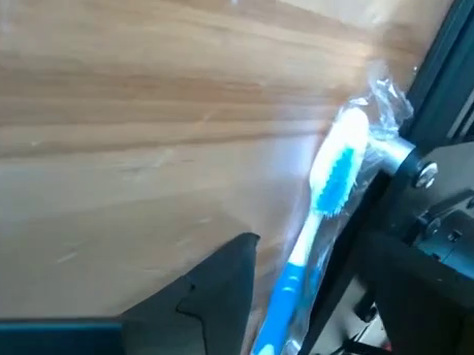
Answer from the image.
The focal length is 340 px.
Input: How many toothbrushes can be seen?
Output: Just one.
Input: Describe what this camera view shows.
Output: A blue and white toothbrush in a clear plastic wrapper lies on a light brown wooden surface. Dark gripper parts show along the bottom, and more dark hardware with metal fasteners is on the right. The image is tilted and somewhat blurry, with light reflecting off the wood.
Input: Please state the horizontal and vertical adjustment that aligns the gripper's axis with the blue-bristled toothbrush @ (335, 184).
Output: 0.7 cm right, 1.7 cm up
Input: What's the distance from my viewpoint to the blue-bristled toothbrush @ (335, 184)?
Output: around 11.2 cm
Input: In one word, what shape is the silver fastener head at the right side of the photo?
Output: Round
